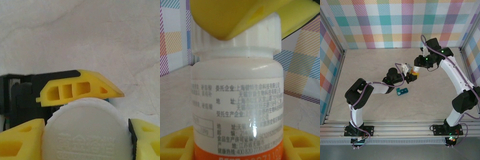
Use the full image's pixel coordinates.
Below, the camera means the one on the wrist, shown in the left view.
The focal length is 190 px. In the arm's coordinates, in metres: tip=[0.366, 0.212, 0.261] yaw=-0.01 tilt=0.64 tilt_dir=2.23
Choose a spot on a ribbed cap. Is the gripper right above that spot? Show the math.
Ribbed cap: at (86, 134)
Spot straight below the gripper: (86, 130)
Offset right in the image: about 0.007 m
Offset up in the image: about 0.004 m
Image right, in the arm's axes = (cos(yaw), sin(yaw)) = (cos(-0.01), sin(-0.01)) = (1.000, -0.010)
Image up, in the arm's axes = (-sin(yaw), cos(yaw)) = (0.010, 1.000)
Move = offset right * image right + offset up * image up = 0.007 * (1.000, -0.010) + 0.004 * (0.010, 1.000) = (0.007, 0.004) m
Goal = tip + move = (0.366, 0.212) + (0.007, 0.004) = (0.373, 0.216) m
Distance to move = sqrt(0.007^2 + 0.004^2) = 0.008 m
Lined up (within 0.02 m)? 0.008 < 0.02, so yes
